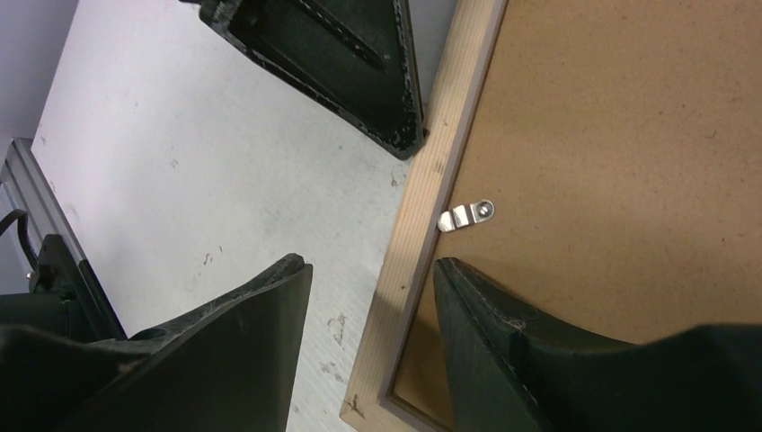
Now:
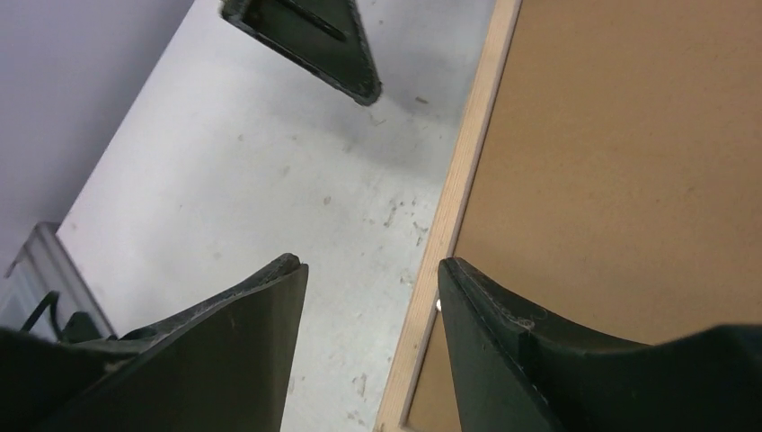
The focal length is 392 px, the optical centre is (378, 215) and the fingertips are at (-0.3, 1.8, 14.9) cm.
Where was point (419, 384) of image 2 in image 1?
[407, 346]
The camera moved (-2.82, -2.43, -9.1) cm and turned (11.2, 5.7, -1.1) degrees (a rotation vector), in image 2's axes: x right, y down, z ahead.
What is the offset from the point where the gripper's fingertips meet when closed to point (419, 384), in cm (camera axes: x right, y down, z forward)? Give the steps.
Match in image 1: (407, 346)
Lens distortion: small
Without the rotation = (407, 346) rotated by (-11.2, -5.7, 1.1) degrees = (365, 438)
Disparity in x = 365 - 419 = -54 px
Pixels from centre = 365 - 378 = -13 px
Depth = (focal length * move right - pixels from centre * move ahead) / disparity = (392 * (-2.82) - (-13) * (-9.1)) / (-54) = (-1105.44 - 118.3) / (-54) = -1223.74 / (-54) = 22.7 cm
Right of the camera = (x - centre x) * depth / focal length = (419 - 378) * 22.7 / 392 = 2.4 cm
Down from the camera = (y - centre y) * depth / focal length = (384 - 215) * 22.7 / 392 = 9.8 cm
From the fingertips = (right, down, depth) - fingertips = (2.4, 9.8, 22.7) - (-0.3, 1.8, 14.9) = (2.7, 8.0, 7.8) cm
Would the fingertips close on that exact spot? no
